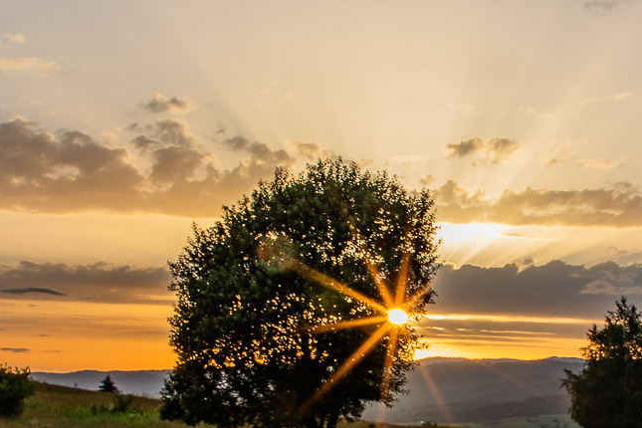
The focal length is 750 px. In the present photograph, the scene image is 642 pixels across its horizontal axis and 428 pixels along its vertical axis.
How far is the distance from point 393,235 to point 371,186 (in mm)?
1699

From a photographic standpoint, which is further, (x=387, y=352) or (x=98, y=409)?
(x=98, y=409)

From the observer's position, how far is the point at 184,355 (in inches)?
918

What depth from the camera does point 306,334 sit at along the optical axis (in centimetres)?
2144

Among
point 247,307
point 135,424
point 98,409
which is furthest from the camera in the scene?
point 98,409

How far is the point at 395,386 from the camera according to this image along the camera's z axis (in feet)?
75.5

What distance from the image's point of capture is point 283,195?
2332cm

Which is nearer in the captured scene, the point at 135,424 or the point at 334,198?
the point at 334,198

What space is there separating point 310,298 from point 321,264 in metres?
1.05

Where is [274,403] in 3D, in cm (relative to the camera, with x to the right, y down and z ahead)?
(-141, 573, 2213)

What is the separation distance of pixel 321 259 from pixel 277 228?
1.95m

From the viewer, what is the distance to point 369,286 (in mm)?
22091

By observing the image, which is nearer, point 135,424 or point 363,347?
point 363,347

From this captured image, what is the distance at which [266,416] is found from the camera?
22.1m

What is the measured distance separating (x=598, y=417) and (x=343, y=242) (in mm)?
47747

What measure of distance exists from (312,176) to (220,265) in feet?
13.2

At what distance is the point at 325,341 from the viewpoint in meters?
21.5

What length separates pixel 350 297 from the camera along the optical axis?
2163 cm

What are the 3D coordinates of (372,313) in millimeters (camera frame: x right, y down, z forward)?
(1530, 2950, 21987)

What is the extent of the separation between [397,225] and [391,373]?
15.1 feet

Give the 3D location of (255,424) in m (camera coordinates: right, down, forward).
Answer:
(-2.01, 6.45, 22.41)

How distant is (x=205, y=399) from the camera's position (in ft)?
73.7

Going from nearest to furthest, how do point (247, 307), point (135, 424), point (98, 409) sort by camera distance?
point (247, 307) < point (135, 424) < point (98, 409)
